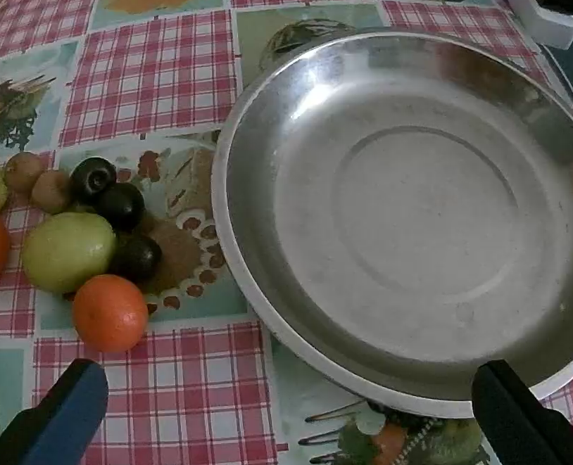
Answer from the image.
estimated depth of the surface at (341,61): 252 millimetres
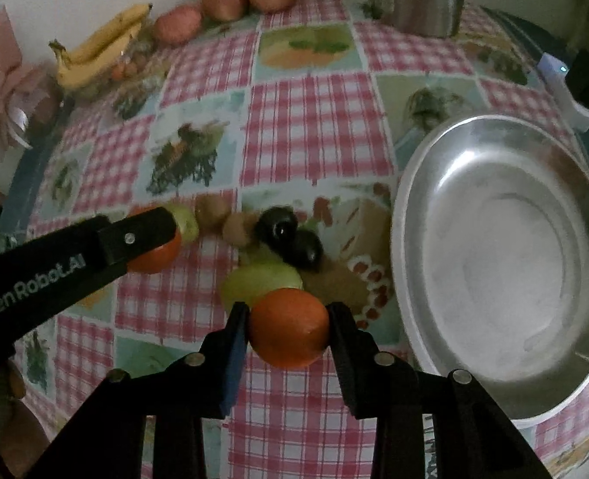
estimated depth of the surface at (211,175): 217 millimetres
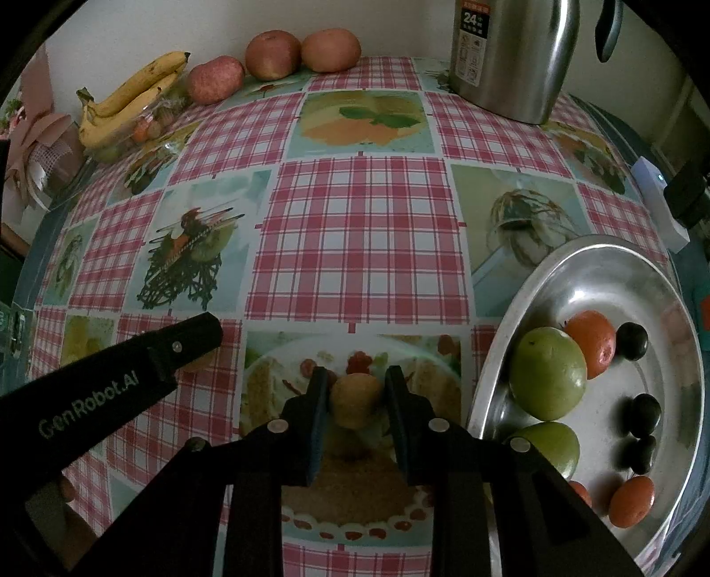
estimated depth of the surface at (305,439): 74 millimetres
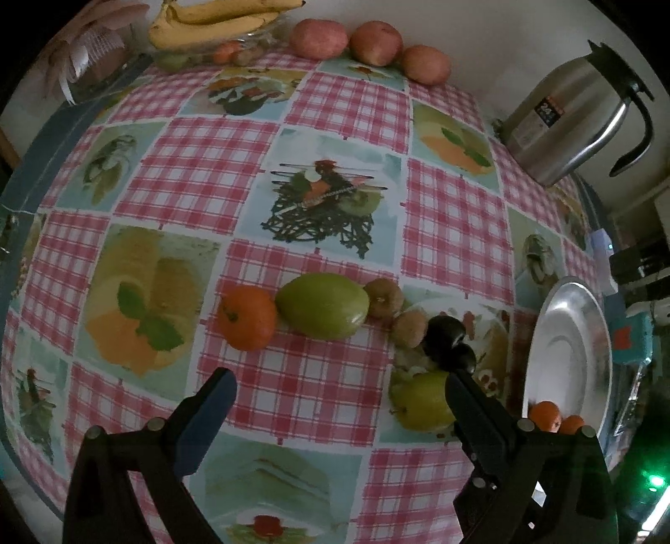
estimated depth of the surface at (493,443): 62 millimetres
